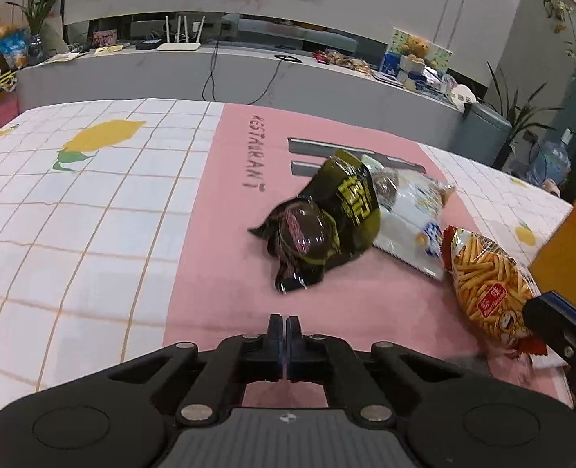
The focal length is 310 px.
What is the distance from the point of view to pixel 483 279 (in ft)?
0.553

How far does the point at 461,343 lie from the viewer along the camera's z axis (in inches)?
6.90

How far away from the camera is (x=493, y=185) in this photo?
15.48 inches

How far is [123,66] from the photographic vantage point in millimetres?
1090

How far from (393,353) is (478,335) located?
0.475ft

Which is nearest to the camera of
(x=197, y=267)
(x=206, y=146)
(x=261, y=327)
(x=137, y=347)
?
(x=137, y=347)

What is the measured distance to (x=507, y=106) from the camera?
53.39 inches

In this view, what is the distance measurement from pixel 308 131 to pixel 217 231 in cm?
21.1

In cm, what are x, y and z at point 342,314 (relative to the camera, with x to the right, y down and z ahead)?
(3.3, 4.8, 17.9)

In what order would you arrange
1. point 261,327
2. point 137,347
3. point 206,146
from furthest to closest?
point 206,146
point 261,327
point 137,347

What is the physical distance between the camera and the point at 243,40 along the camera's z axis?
4.351 feet

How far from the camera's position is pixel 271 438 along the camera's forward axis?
51 millimetres

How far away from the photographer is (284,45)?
1380 mm

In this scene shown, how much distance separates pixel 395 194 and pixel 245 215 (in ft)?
0.384

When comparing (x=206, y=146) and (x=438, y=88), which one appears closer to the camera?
(x=206, y=146)

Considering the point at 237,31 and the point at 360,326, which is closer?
the point at 360,326

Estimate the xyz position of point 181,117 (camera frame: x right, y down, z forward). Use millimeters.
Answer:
(-130, -145, 340)

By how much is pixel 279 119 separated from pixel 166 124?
5.56 inches

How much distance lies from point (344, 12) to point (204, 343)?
1607 millimetres

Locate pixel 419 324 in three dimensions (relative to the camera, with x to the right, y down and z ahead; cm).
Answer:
(8.7, 5.9, 18.2)

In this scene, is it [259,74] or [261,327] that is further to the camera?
[259,74]

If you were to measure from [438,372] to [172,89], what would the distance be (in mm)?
1449

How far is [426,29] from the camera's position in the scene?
1.240 meters
